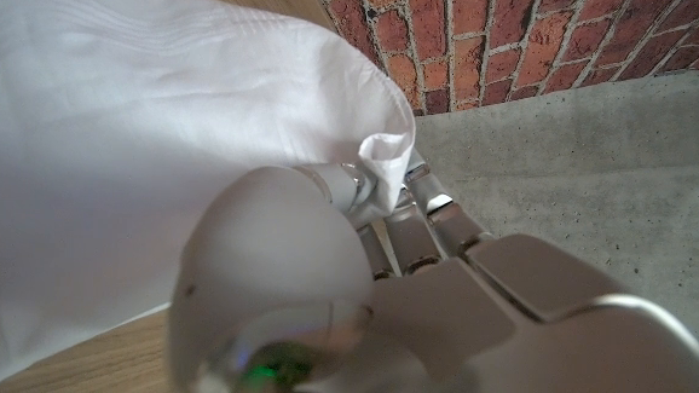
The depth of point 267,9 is 355 millimeters.
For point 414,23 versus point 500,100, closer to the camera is point 414,23.
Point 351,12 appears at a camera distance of 516 millimeters.
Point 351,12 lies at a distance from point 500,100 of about 464 millimeters.
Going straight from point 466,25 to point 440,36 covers 47 millimeters.
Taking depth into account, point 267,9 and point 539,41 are 531 millimeters apart.
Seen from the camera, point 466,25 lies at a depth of 535 millimeters.
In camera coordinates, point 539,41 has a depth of 567 millimeters.
